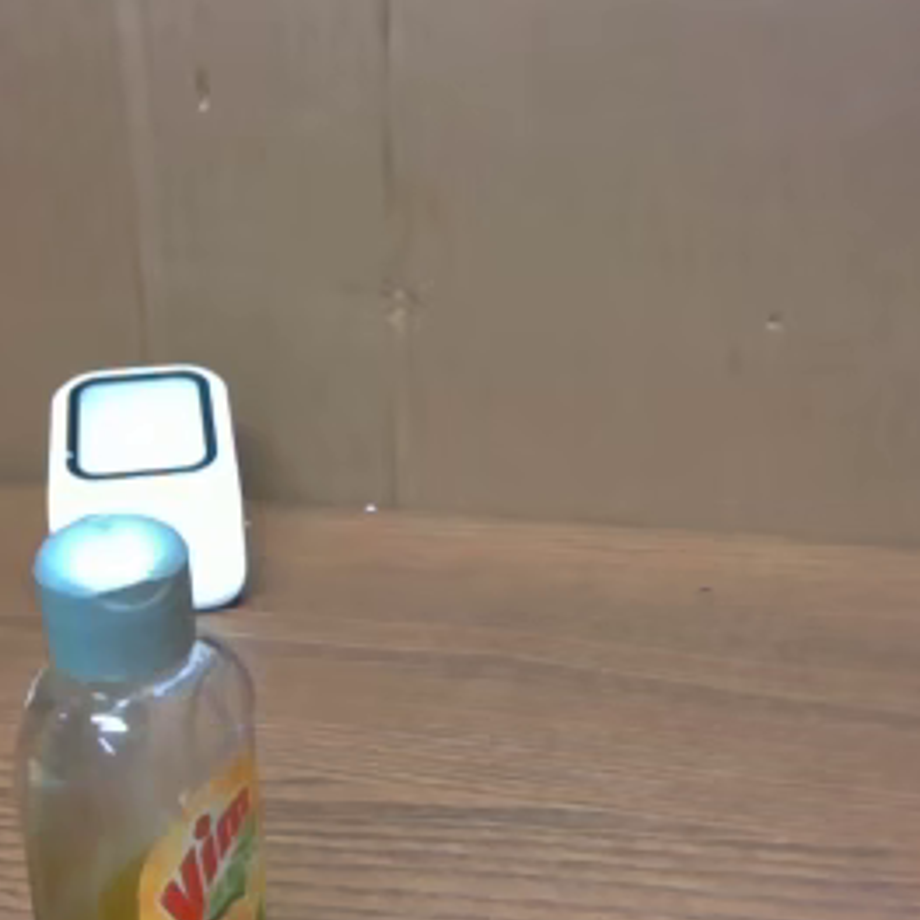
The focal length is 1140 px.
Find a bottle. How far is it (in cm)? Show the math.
Pixel: (141, 799)
Edges: (29, 864), (255, 841)
Span in the image = √((255 - 29)² + (864 - 841)²) = 227 px
Real span ≈ 4.9 cm
Depth = focal length × real span / span in the image = 1140 × 4.9 / 227 = 24.6 cm
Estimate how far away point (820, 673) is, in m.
0.48
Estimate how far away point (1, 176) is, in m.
0.64
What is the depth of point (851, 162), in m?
0.52
